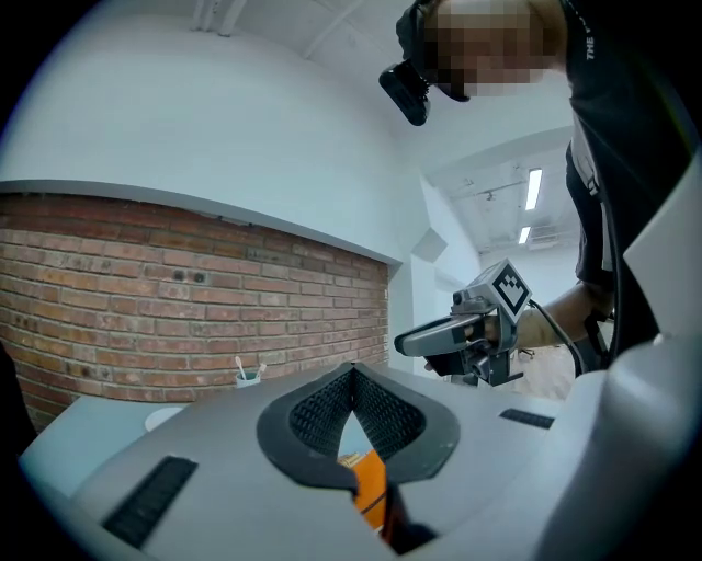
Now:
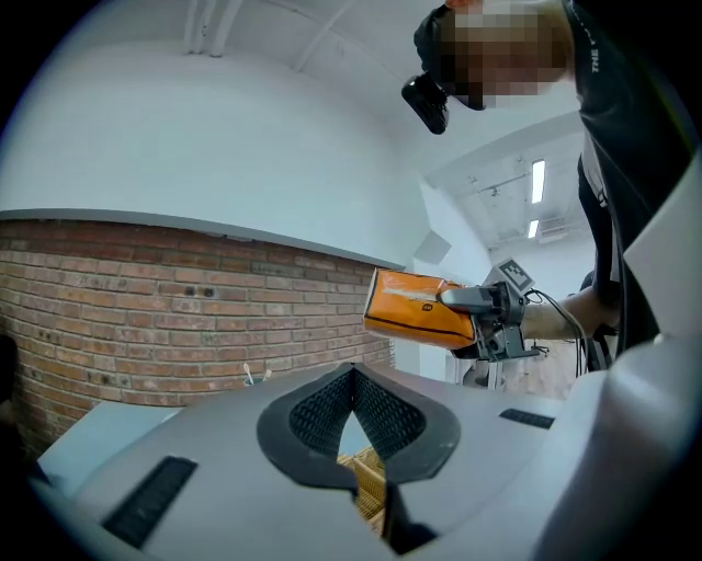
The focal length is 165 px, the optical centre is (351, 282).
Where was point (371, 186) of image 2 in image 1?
[372, 180]
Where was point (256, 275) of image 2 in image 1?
[251, 262]
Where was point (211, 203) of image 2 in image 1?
[208, 180]
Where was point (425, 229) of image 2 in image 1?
[424, 226]
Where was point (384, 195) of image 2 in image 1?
[384, 190]
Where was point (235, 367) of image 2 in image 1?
[226, 360]
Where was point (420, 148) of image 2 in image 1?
[421, 147]
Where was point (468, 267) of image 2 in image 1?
[460, 269]
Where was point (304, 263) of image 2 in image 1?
[302, 252]
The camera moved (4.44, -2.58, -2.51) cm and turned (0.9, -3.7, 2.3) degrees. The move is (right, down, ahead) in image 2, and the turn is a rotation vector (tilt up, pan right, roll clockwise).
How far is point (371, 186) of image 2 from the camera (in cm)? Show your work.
Match in image 1: (372, 180)
Lens distortion: too large to triangulate
Estimated depth ≈ 100.0 cm
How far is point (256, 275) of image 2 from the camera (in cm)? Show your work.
Match in image 1: (251, 262)
Lens distortion: too large to triangulate
Estimated depth ≈ 64.0 cm
